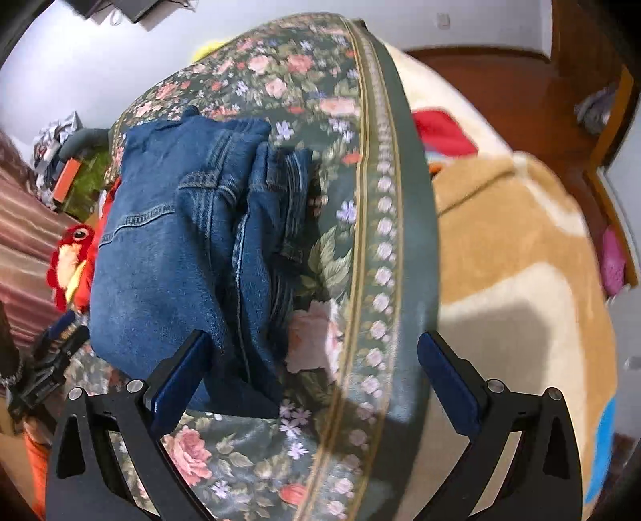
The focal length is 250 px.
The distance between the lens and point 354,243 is 17.8 cm.
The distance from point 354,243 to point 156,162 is 18.9 cm.
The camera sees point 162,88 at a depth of 44.1 cm.
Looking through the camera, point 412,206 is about 16.6 cm away.
